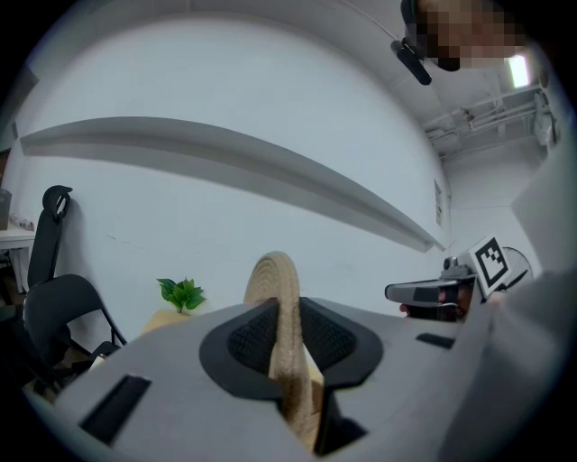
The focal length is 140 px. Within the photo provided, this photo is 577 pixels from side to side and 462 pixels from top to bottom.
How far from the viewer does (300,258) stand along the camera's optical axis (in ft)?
2.25

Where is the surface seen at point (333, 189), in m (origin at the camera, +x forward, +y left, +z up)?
(0.764, -0.263, 0.245)

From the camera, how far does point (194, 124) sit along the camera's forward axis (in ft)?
1.23

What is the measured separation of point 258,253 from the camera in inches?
24.01

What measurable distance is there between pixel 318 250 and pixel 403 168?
38.59 inches

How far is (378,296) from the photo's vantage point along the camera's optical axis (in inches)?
36.73

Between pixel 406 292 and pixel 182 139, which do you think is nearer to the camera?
pixel 406 292

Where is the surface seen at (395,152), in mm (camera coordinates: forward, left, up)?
(810, -832, 620)

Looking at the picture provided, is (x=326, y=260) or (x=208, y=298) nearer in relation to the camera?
(x=208, y=298)

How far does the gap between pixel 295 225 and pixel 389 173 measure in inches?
28.54

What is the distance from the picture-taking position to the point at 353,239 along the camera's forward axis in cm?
82.3

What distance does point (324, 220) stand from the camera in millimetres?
741

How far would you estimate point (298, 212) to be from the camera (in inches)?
27.01

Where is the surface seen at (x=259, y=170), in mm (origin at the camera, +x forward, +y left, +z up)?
(615, 142, 296)

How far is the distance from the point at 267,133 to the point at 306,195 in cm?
35.8

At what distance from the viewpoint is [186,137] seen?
45.0 centimetres

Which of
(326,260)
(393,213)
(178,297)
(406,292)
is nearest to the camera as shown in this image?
(406,292)

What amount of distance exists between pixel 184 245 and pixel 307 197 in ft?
2.08

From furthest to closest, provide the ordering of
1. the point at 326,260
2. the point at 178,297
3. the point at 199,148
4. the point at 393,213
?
the point at 393,213
the point at 326,260
the point at 199,148
the point at 178,297

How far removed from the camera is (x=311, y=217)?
0.71 metres

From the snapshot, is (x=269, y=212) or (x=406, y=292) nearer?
(x=406, y=292)

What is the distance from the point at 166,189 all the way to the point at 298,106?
0.72m

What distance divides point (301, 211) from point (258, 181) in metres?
0.26
